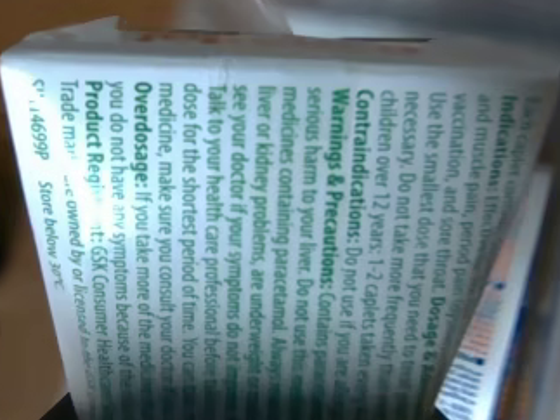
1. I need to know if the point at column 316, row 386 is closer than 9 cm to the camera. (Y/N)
Y.
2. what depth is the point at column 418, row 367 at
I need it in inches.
2.6 in.
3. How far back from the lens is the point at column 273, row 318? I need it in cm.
6.2 cm.
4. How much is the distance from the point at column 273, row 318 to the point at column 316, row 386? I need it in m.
0.011 m.
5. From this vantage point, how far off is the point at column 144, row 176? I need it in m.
0.055 m.
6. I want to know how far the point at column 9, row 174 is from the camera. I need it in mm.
297 mm.
